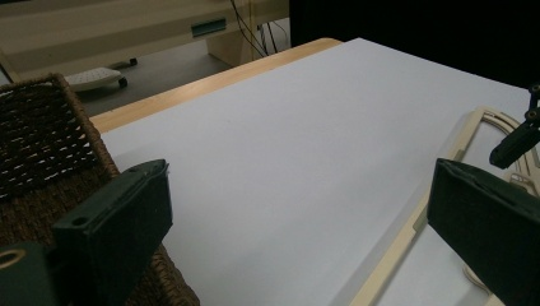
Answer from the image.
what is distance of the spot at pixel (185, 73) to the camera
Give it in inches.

~73.2 inches.

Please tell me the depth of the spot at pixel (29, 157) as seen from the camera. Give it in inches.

~11.6 inches.

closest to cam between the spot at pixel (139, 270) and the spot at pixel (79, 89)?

The spot at pixel (139, 270).

